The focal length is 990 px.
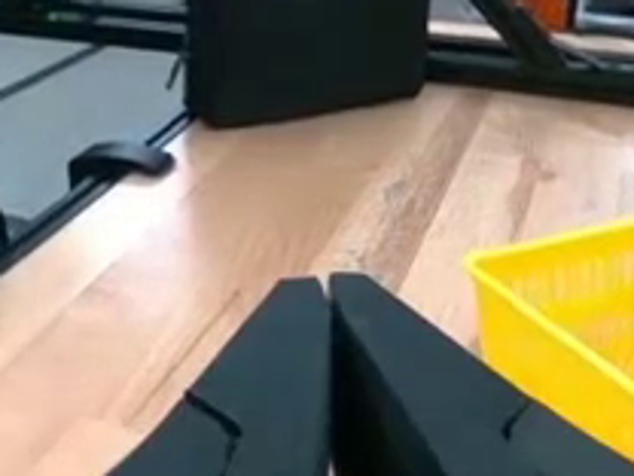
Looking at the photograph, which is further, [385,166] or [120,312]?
[385,166]

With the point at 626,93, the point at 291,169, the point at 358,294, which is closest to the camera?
the point at 358,294

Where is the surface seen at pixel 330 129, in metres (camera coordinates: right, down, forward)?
(0.008, -0.076, 0.684)

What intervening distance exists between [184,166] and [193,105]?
83 millimetres

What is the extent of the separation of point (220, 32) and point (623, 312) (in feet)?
1.069

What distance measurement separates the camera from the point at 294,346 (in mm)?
84

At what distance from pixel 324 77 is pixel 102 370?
0.343 m

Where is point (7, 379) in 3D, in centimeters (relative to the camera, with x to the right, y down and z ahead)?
(-13.0, 5.9, 41.0)

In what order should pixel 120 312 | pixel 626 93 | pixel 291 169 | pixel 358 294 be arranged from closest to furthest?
1. pixel 358 294
2. pixel 120 312
3. pixel 291 169
4. pixel 626 93

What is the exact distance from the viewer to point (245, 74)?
2.207ft

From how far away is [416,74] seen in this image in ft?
2.425

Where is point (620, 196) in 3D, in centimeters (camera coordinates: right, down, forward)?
(17.8, -2.6, 60.7)

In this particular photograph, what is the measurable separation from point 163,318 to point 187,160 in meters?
0.190

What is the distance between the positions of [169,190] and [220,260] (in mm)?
92

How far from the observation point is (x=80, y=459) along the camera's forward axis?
14.62 inches

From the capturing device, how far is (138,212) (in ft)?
1.830

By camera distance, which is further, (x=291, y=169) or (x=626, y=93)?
(x=626, y=93)

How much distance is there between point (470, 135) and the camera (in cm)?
68.9

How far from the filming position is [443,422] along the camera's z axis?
2.79 inches

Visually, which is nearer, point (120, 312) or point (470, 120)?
point (120, 312)

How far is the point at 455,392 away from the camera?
0.248 ft

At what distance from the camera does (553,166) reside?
2.118ft
